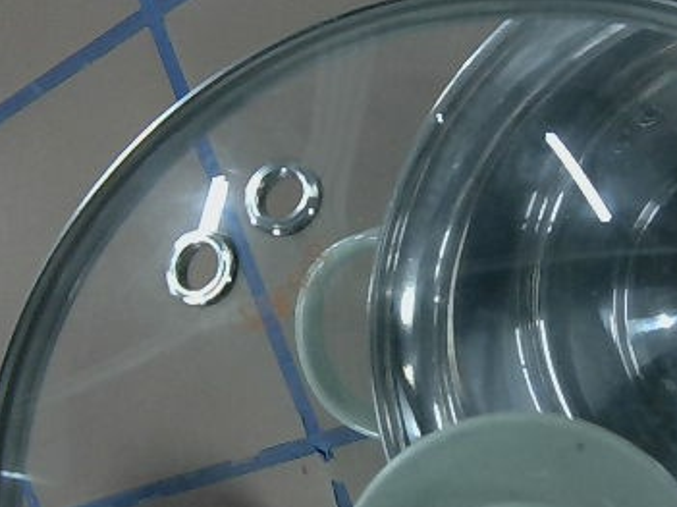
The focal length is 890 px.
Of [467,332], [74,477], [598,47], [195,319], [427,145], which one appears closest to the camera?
[598,47]

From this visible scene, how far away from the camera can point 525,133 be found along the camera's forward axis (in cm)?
24.8

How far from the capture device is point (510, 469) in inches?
6.20

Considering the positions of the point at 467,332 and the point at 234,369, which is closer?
the point at 467,332

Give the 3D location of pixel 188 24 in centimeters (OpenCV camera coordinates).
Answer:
(-7.5, -11.6, 46.6)

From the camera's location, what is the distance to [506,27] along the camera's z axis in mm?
226

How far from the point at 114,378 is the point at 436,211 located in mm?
330

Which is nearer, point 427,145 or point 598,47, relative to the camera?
point 598,47

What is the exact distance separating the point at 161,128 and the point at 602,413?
0.545ft

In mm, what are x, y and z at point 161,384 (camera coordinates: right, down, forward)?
(-98, 74, 518)

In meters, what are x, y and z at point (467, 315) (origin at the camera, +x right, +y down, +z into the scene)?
(0.040, 0.019, 0.276)

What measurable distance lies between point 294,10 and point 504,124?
212 millimetres

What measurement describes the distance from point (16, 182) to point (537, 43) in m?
0.406

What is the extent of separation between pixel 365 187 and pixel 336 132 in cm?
3.0

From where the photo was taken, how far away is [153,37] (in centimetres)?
48.0

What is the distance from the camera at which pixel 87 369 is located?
0.548 m

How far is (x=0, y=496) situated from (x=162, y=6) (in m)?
0.312

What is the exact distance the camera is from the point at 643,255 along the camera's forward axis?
0.267m

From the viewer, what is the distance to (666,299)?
0.269 meters

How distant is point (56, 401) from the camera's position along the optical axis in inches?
22.40

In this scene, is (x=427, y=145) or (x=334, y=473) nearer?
(x=427, y=145)

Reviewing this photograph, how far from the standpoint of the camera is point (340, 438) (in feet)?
1.495

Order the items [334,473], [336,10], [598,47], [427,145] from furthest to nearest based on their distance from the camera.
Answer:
[334,473], [336,10], [427,145], [598,47]
